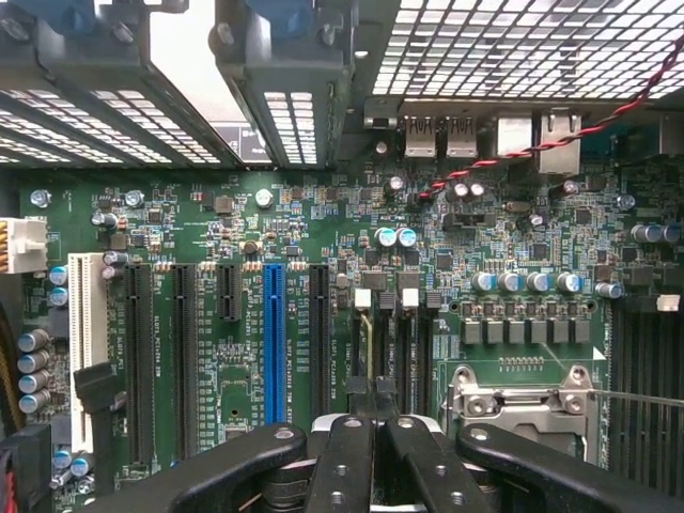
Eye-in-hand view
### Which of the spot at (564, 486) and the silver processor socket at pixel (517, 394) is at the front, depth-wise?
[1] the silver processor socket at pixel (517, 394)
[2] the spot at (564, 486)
[2] the spot at (564, 486)

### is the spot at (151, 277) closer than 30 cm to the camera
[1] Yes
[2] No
[1] Yes

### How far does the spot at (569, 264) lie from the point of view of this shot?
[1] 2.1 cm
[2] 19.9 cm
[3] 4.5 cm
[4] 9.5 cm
[2] 19.9 cm

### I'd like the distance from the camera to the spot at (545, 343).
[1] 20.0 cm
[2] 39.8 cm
[1] 20.0 cm

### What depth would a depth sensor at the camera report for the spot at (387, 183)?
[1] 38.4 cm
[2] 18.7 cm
[2] 18.7 cm

